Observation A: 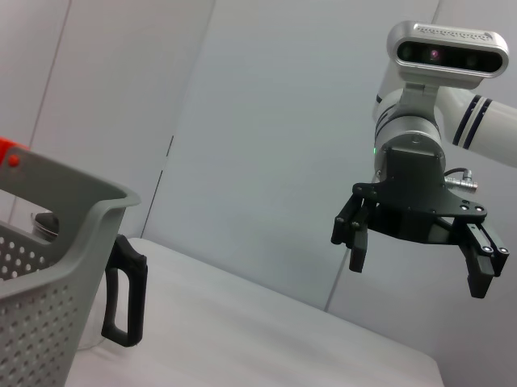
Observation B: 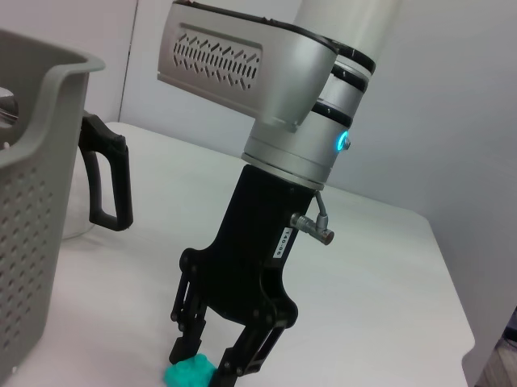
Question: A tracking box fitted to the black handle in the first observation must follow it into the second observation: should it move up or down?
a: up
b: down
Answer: a

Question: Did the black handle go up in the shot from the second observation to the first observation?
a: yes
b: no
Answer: b

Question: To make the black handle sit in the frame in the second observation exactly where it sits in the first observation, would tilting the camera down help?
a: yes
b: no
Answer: b

